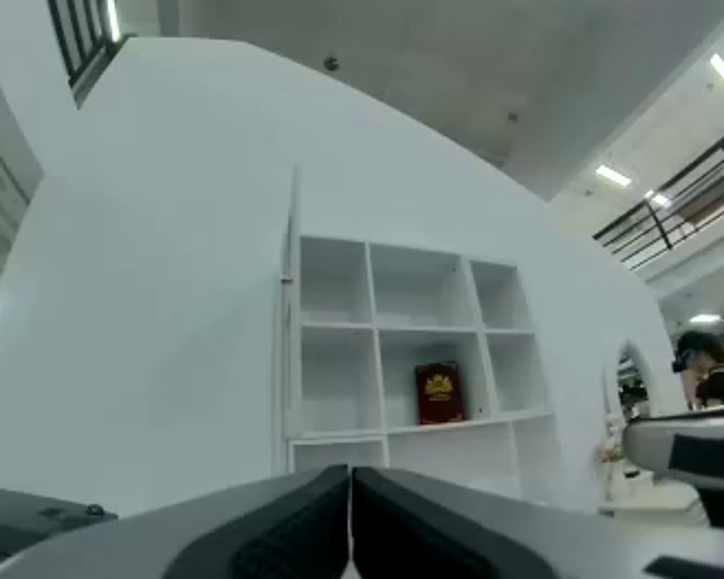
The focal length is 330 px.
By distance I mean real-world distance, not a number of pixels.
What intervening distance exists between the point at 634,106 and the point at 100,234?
20.535 ft

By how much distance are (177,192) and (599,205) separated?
782.4 centimetres

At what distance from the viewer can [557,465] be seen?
110.4 centimetres

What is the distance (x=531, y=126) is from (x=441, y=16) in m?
2.683

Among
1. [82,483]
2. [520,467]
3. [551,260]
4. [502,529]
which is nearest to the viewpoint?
[502,529]

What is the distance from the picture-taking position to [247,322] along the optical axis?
3.902 ft

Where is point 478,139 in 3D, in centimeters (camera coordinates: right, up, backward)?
(219.9, 282.6, -583.9)

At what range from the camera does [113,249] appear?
3.706ft

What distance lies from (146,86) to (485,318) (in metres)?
2.249

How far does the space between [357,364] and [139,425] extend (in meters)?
0.779

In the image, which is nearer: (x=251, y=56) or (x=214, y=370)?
(x=214, y=370)

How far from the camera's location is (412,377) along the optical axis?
1.278 meters

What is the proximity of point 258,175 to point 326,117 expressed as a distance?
0.648 m

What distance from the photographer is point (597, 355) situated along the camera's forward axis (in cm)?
172.8

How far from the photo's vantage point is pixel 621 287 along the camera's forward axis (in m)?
2.137

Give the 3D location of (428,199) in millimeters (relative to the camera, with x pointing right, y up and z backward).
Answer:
(365, 499, -1794)

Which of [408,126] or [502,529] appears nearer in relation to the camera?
[502,529]

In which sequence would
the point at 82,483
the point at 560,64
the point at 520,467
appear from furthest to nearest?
the point at 560,64
the point at 520,467
the point at 82,483

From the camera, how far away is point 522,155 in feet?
19.138

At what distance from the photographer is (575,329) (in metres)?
1.753

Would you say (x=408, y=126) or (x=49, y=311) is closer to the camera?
(x=49, y=311)

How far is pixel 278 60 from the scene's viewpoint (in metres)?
2.007

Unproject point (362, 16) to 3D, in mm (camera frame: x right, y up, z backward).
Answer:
(28, 3715, -3823)
